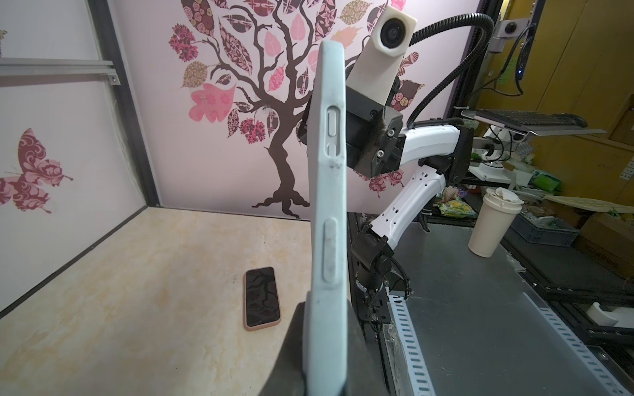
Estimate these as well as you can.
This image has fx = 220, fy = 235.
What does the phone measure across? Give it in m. 0.074m.
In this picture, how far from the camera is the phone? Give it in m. 0.469m.
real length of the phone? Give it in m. 0.140m.
